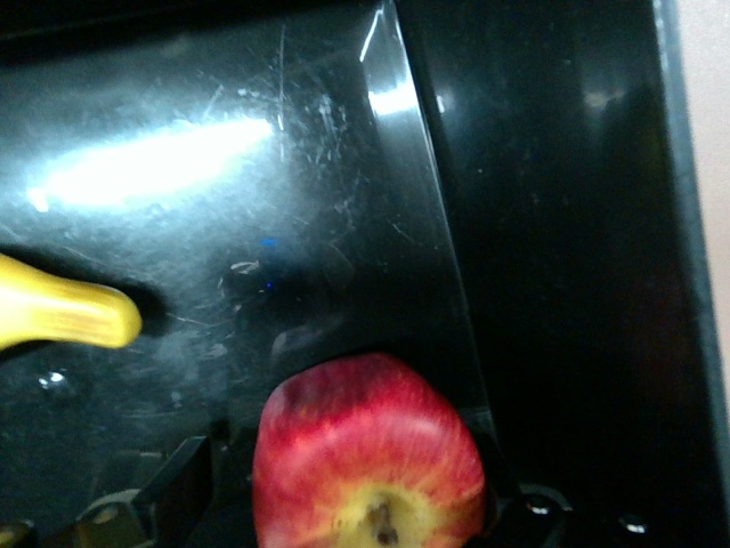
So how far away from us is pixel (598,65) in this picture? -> approx. 8.1 cm
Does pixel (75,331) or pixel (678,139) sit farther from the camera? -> pixel (75,331)
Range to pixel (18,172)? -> approx. 14.1 cm
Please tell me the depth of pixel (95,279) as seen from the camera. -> approx. 15.0 cm
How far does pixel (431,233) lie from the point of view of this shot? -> approx. 17.1 cm
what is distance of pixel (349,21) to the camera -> approx. 15.4 cm
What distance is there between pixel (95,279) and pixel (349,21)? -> approx. 12.5 cm
